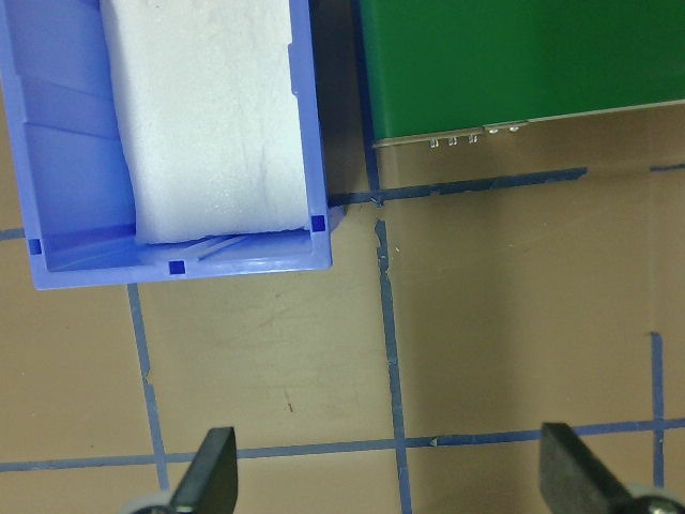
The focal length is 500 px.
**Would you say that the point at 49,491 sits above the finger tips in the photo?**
No.

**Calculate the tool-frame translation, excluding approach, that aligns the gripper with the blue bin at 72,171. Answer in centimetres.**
Left: 21.3 centimetres and up: 9.7 centimetres.

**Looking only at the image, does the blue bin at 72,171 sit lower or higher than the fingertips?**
Higher.

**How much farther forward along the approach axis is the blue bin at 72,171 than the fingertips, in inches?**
~8.3 inches.

